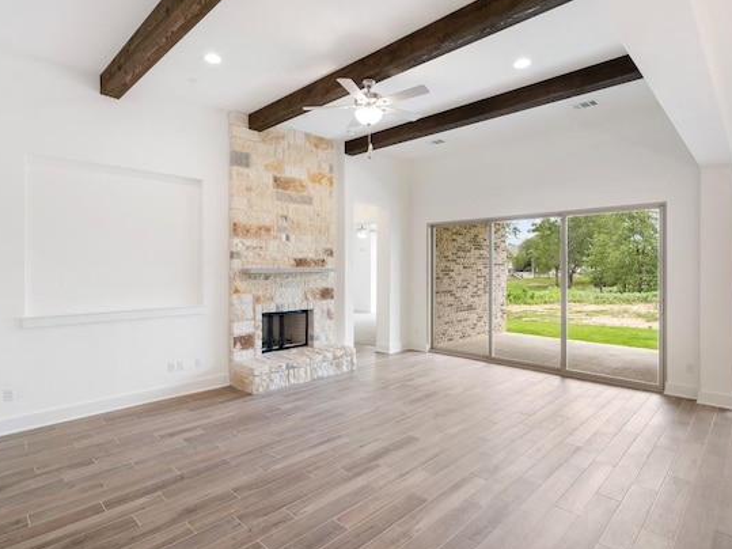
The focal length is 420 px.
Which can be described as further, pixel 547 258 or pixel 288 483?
pixel 547 258

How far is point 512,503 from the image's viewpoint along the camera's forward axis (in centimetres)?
275

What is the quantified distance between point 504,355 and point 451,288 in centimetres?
154

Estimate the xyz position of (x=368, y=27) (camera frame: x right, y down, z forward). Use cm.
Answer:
(1, -197, 329)

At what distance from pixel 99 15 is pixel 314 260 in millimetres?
3794

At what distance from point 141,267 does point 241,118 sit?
7.37ft

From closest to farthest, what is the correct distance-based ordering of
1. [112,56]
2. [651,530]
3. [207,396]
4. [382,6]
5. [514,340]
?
[651,530] < [382,6] < [112,56] < [207,396] < [514,340]

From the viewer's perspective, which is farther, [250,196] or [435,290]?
[435,290]

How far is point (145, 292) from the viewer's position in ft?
15.2

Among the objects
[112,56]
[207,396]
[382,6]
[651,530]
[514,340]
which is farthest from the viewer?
[514,340]

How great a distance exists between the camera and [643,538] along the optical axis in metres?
2.44

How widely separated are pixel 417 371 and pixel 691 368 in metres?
3.25

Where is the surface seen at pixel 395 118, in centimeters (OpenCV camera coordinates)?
(35, -189, 504)

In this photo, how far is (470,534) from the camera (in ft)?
7.99

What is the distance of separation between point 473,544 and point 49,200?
180 inches

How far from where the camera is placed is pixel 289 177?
5874 millimetres

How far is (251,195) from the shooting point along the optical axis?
215 inches

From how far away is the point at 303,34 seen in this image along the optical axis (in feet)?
11.1

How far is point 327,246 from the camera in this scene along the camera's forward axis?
6412 mm

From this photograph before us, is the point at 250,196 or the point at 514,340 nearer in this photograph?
the point at 250,196

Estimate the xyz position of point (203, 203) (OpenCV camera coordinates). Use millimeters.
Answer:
(-2019, -881, 5035)

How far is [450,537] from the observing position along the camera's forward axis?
2.41 m

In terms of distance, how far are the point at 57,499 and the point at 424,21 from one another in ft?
14.1
